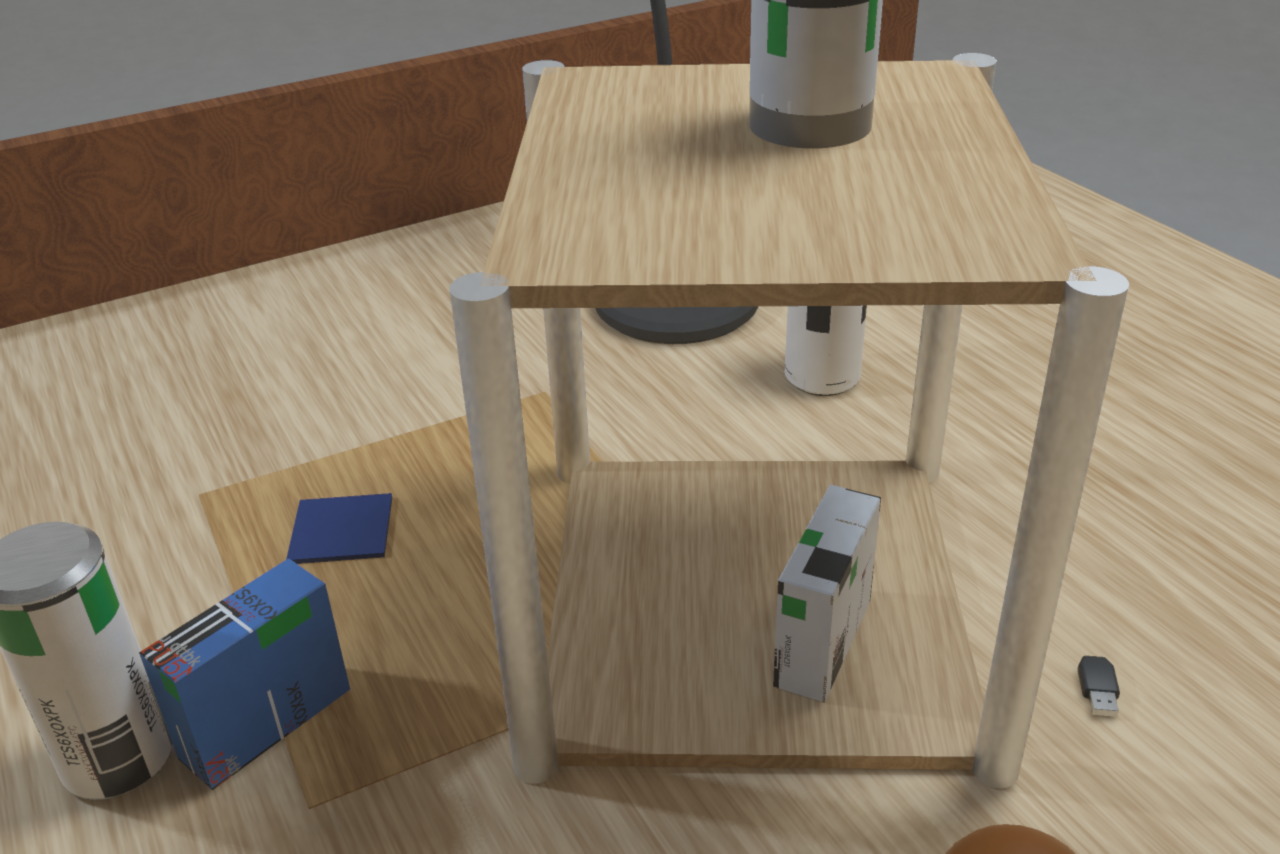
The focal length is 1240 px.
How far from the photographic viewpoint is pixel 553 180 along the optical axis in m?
0.52

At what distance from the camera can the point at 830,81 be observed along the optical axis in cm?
52.2

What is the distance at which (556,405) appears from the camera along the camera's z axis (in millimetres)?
748

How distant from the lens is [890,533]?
2.349 ft

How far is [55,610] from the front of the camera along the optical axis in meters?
0.52

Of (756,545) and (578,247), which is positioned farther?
(756,545)

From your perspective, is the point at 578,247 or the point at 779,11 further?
the point at 779,11

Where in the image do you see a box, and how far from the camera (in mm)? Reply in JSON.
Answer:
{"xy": [825, 592], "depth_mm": 572}

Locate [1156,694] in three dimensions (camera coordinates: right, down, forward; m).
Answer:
(0.261, 0.135, 0.624)

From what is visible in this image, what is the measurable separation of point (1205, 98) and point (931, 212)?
2.93m

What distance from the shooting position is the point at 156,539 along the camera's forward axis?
0.75 metres

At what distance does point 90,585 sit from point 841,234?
1.142 ft

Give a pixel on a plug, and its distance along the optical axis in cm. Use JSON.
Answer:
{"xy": [1099, 685], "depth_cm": 62.0}

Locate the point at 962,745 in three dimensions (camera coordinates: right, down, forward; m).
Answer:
(0.154, 0.152, 0.588)

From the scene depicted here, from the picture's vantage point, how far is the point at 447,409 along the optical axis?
0.85 meters

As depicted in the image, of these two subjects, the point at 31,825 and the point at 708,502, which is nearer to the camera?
the point at 31,825

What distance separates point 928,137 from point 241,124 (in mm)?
627

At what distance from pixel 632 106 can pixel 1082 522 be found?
0.37 m

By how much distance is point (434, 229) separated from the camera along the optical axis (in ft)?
3.56
